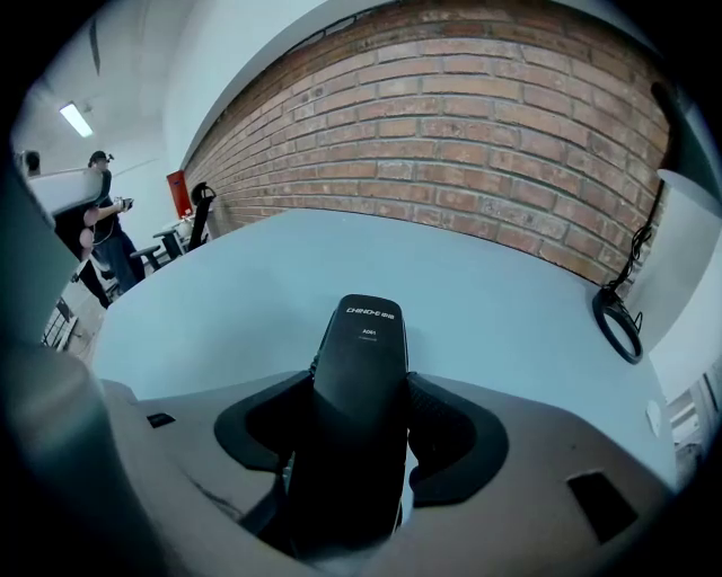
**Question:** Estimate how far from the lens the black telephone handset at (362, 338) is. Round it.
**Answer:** 4 inches.

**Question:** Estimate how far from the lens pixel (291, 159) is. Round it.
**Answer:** 23 inches.

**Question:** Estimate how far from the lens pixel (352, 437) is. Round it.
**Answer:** 3 inches.

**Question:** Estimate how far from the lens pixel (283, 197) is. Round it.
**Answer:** 29 inches.

